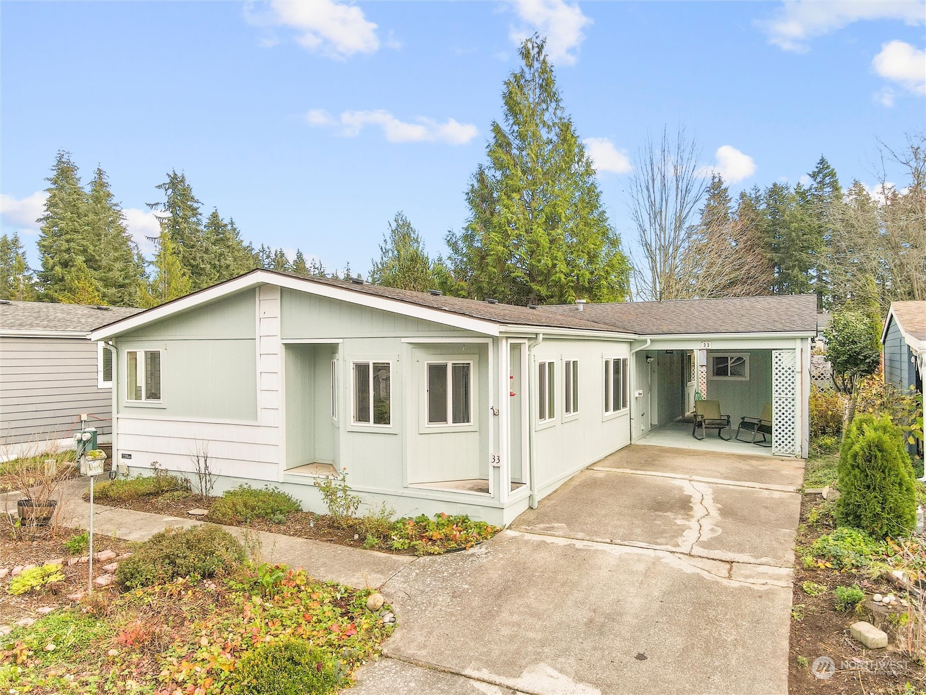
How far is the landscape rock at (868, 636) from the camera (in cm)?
398.0
